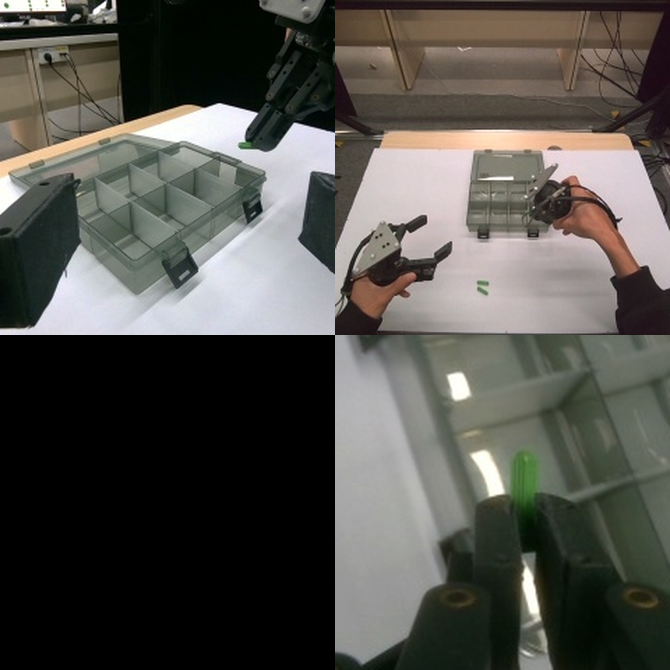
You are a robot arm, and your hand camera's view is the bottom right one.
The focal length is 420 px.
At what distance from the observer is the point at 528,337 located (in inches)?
8.39

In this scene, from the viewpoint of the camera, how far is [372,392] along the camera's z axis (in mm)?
194

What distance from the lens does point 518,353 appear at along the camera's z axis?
211 millimetres

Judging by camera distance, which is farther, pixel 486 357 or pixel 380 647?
pixel 486 357

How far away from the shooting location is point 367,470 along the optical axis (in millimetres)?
188

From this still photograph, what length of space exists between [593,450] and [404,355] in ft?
0.327

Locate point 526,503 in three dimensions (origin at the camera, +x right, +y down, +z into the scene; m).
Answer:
(0.005, 0.000, 0.093)

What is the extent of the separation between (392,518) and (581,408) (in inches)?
3.81

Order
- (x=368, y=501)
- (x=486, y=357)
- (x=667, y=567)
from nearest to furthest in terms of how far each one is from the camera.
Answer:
(x=667, y=567) < (x=368, y=501) < (x=486, y=357)

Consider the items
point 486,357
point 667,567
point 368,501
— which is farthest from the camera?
point 486,357

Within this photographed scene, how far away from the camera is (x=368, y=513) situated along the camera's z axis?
7.26 inches

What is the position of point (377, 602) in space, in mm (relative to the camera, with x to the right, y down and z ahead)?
(-54, 43, 179)

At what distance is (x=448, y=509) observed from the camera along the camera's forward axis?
0.192 metres

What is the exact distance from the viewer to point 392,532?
0.185 meters

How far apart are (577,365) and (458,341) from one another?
2.43 inches

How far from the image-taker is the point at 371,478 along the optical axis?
18.7cm

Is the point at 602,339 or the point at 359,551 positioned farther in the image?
the point at 602,339

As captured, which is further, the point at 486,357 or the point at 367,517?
the point at 486,357

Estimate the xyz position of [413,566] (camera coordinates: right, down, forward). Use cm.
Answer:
(-3.9, 2.8, 18.5)

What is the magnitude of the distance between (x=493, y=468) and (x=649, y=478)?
77 millimetres

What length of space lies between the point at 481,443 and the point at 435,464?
24mm

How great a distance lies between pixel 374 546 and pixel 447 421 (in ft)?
0.215

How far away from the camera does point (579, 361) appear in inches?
7.01
